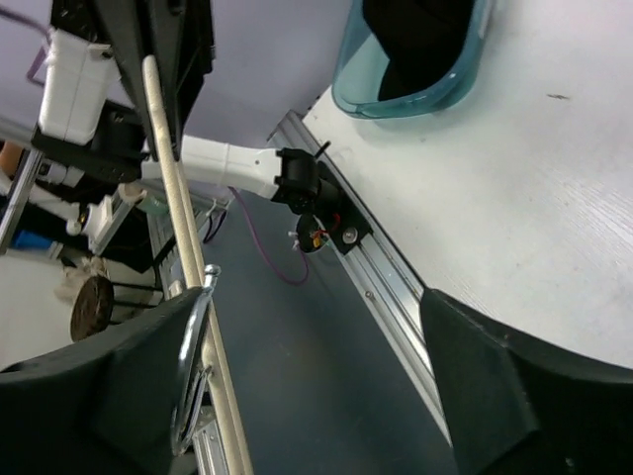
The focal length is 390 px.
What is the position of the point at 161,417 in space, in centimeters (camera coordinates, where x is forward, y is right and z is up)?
(10.7, -4.2, -5.0)

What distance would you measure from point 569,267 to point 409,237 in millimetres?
211

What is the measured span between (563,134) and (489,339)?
0.494m

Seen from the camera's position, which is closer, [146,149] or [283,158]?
[146,149]

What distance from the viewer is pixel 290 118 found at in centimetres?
87.3

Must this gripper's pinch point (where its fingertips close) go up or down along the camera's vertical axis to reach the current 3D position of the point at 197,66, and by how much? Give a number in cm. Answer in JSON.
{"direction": "up", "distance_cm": 13.0}

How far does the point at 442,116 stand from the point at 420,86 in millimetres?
58

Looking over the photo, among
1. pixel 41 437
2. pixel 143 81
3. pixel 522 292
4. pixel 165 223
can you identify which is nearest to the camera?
pixel 41 437

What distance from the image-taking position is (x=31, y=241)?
8.357 feet

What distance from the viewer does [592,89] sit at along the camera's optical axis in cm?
46.5

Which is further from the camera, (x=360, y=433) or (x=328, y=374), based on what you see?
(x=328, y=374)

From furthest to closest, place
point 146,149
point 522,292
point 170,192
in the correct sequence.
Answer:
1. point 146,149
2. point 522,292
3. point 170,192

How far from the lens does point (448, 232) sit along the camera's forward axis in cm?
54.5

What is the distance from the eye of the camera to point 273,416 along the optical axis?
678mm

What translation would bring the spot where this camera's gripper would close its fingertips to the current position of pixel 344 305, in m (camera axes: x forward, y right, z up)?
(0.486, 0.052, -0.094)

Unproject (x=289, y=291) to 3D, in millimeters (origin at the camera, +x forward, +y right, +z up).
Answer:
(733, -47, -104)

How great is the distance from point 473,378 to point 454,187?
499 mm

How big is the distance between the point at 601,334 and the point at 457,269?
6.79 inches

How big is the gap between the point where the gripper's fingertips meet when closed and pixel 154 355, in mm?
62

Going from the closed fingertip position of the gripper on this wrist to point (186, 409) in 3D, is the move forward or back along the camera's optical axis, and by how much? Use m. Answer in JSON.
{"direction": "back", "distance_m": 0.021}

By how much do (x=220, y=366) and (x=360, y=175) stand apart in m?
0.549

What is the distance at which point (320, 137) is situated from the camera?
2.589 feet

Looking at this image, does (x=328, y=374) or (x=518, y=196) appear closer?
(x=518, y=196)

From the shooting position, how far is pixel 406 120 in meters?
0.648

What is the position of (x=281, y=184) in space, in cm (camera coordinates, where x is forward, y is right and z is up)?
(58.8, -5.0, 7.8)

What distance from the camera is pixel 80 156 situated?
0.482 m

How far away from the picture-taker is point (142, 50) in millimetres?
211
